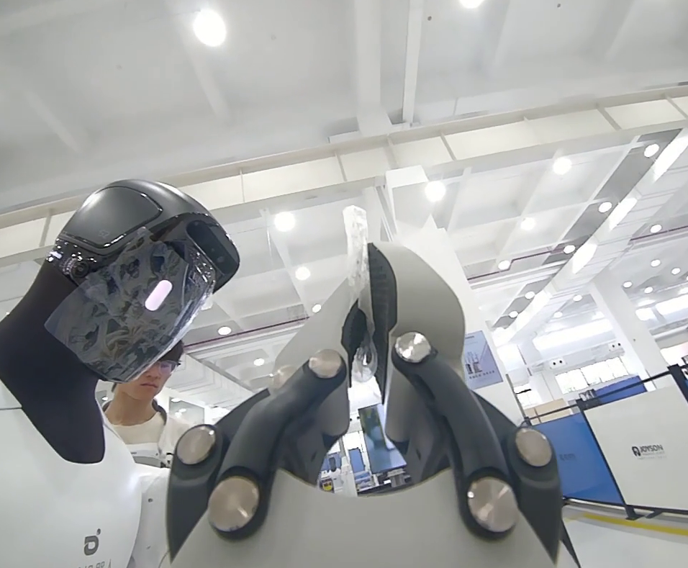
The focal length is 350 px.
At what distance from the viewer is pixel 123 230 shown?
15.20 inches

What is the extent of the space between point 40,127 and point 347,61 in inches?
144.69

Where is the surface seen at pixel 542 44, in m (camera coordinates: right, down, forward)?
(2.449, -2.954, 3.763)

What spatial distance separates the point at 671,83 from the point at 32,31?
793.2cm

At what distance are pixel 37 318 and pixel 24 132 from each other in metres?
5.382

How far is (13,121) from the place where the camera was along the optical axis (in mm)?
3943

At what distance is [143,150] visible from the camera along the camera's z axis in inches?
174.22

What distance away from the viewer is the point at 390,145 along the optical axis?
12.907 feet

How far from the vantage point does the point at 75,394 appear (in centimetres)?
39.5

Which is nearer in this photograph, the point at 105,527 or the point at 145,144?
the point at 105,527

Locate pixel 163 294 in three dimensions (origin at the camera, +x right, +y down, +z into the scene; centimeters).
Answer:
(-20.3, 1.5, 40.9)

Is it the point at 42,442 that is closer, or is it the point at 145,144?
the point at 42,442

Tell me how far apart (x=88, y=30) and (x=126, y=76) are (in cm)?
54.7

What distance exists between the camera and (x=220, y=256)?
0.472m

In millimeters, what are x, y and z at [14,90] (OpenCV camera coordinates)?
(-3609, -2079, 3672)

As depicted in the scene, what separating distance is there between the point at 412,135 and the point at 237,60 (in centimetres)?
218.3

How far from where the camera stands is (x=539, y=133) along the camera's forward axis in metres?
3.855

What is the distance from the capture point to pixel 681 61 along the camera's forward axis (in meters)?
3.887

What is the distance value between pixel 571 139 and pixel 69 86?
5928 mm

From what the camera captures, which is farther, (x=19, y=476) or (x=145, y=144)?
(x=145, y=144)

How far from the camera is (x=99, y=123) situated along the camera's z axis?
4.294 metres
